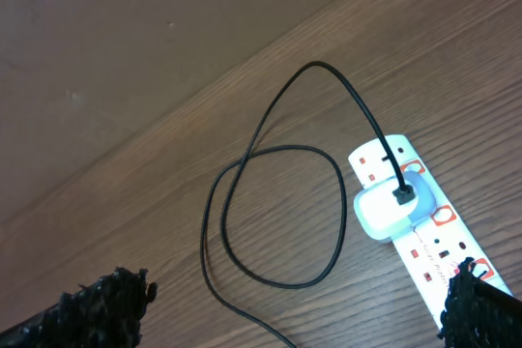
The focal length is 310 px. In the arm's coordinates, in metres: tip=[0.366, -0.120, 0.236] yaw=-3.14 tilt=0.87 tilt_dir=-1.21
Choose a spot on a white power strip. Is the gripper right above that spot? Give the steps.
White power strip: pixel (433, 240)
Going straight down, the gripper lands at: (395, 292)
Error right in the image ≈ 0.041 m
Error up in the image ≈ 0.046 m
Image right, in the arm's axes = (cos(yaw), sin(yaw)) = (cos(-3.14), sin(-3.14)) = (-1.000, -0.002)
Image up, in the arm's axes = (-sin(yaw), cos(yaw)) = (0.002, -1.000)
Move = error right · image right + error up · image up = 0.041 · (-1.000, -0.002) + 0.046 · (0.002, -1.000) = (-0.041, -0.046) m
Goal = tip + move = (0.366, -0.120) + (-0.041, -0.046) = (0.325, -0.166) m
Length of the move = √((-0.041)² + (-0.046)²) = 0.062 m
Lined up (within 0.02 m)? 0.062 ≥ 0.02, so no
